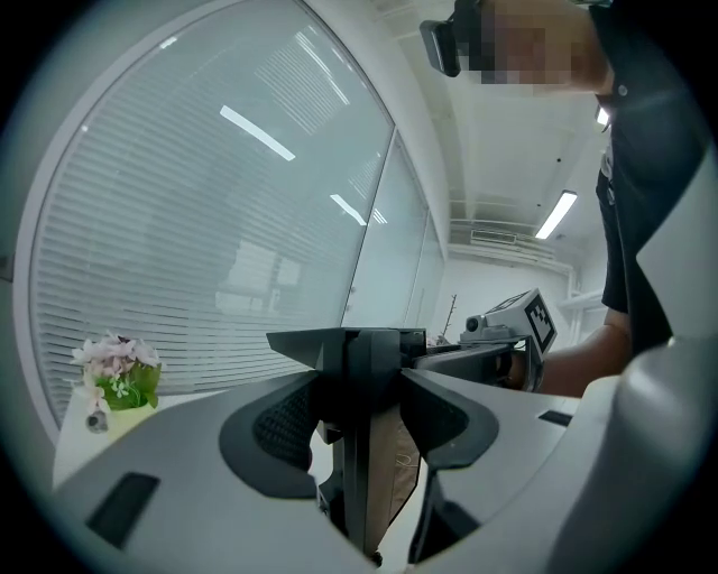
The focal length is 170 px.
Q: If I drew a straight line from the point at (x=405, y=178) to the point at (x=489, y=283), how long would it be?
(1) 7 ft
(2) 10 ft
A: (2) 10 ft
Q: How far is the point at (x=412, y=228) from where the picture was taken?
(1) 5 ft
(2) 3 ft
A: (1) 5 ft
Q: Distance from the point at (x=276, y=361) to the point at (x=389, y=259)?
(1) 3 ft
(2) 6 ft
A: (1) 3 ft
